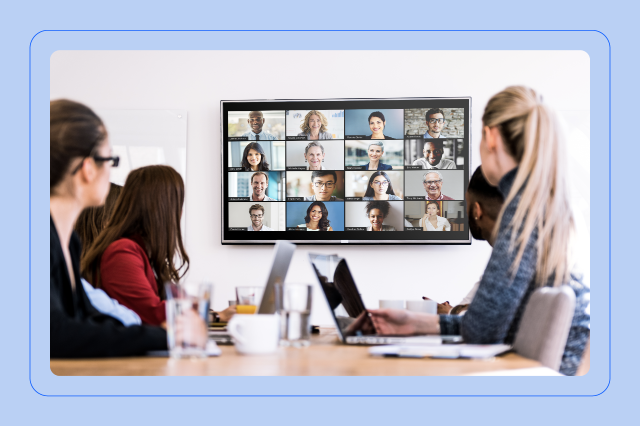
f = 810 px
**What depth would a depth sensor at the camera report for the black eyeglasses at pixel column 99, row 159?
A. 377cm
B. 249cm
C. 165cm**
C

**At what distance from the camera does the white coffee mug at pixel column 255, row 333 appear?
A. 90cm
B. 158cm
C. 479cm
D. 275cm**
B

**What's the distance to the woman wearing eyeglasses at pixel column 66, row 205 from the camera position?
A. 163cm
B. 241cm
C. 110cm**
A

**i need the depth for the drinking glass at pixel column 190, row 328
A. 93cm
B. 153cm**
B

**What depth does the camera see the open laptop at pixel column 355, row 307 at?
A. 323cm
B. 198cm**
B

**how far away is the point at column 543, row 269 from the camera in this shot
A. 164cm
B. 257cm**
A

